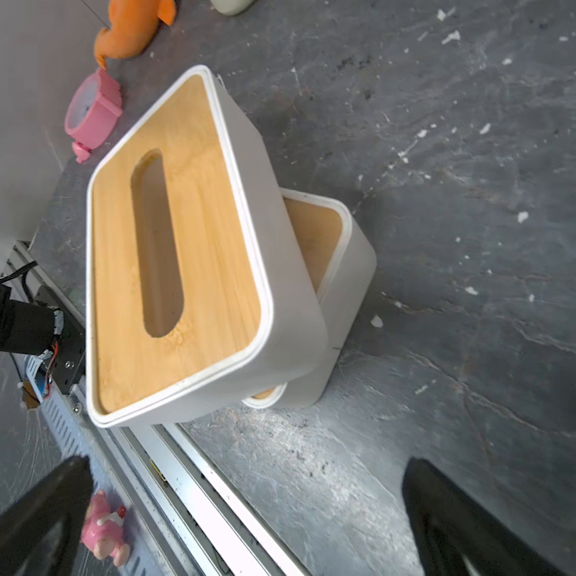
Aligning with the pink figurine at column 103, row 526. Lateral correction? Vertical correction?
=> It needs 4.9 inches to the left and 7.8 inches down.
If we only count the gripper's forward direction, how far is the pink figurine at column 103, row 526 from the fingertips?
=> Looks like 3.7 inches.
